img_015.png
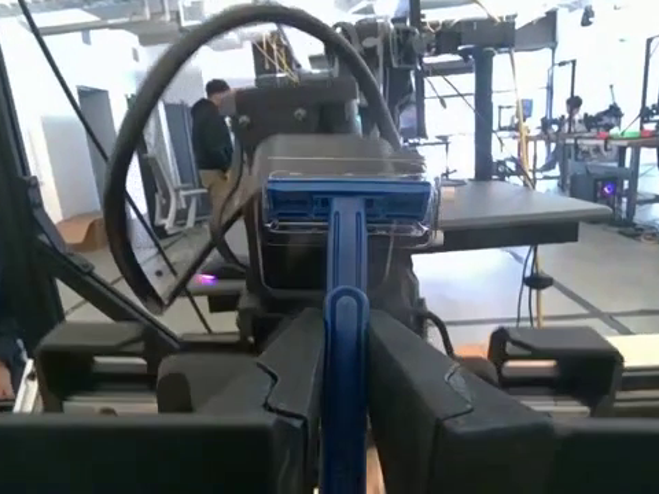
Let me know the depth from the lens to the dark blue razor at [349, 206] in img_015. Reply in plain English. Estimated at 12 cm.
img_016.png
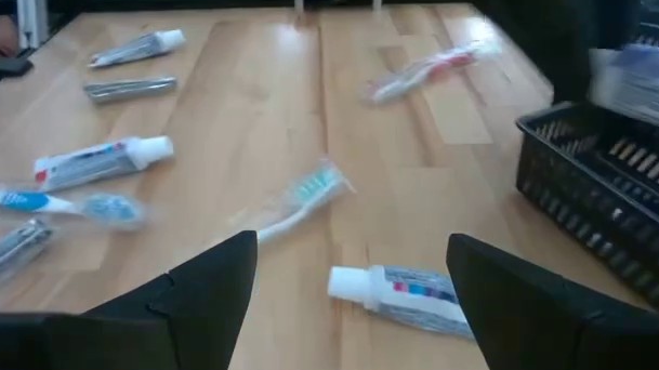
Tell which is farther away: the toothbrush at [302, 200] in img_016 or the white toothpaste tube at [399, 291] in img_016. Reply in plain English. The toothbrush, I'd say.
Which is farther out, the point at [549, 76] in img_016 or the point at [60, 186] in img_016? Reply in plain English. I'd go with the point at [60, 186] in img_016.
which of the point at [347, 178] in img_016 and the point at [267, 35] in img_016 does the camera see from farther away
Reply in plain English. The point at [267, 35] in img_016, by depth.
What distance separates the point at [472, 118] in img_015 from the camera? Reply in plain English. The camera is 124 cm from the point at [472, 118] in img_015.
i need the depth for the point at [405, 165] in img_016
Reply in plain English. Approximately 27 cm.
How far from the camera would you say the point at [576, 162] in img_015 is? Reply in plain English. The point at [576, 162] in img_015 sits about 445 cm away.
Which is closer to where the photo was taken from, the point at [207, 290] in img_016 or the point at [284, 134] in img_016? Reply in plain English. That would be the point at [207, 290] in img_016.
